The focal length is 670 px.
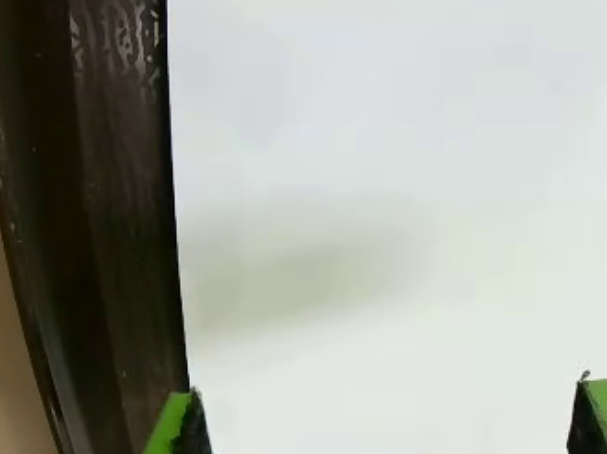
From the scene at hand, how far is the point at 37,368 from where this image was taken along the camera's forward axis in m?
0.139

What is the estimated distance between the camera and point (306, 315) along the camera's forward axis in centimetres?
19.0

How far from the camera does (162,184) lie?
6.21 inches

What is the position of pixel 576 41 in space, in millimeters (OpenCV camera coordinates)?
(86, -58, 191)

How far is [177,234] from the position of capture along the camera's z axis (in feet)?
0.538

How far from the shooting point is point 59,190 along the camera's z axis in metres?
0.144

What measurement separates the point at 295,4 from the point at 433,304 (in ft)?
0.345

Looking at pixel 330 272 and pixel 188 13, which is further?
pixel 330 272

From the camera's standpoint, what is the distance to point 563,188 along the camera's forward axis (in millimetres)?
214

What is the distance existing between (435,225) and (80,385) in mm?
110

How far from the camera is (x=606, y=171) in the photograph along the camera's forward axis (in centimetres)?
22.0

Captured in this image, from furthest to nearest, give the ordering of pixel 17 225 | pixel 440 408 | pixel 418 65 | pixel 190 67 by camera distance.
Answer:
1. pixel 440 408
2. pixel 418 65
3. pixel 190 67
4. pixel 17 225

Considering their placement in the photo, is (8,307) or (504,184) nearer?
(8,307)

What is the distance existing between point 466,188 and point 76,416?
0.417 ft

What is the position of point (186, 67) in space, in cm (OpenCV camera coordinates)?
(-2.7, -3.6, 14.8)

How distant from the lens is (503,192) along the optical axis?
0.663ft

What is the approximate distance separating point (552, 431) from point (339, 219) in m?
0.165

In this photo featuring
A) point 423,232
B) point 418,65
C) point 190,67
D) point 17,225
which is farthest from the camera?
point 423,232

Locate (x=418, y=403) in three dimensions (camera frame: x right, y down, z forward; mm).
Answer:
(39, 62, 225)

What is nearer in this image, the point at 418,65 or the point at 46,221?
the point at 46,221

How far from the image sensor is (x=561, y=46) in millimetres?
190

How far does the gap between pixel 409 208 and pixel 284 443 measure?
86 millimetres

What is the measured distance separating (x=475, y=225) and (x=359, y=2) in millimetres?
81
